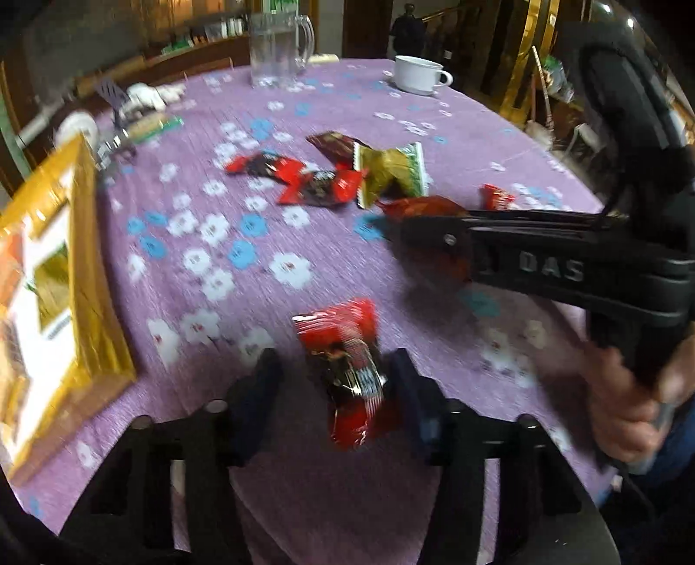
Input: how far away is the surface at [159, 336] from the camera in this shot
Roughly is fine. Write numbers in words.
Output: Five inches.
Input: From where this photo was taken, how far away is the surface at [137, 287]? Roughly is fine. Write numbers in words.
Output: Five inches.
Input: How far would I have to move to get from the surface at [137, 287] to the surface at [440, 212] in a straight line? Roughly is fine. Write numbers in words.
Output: Seven inches.
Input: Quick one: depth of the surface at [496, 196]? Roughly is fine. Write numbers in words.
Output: Seven inches.
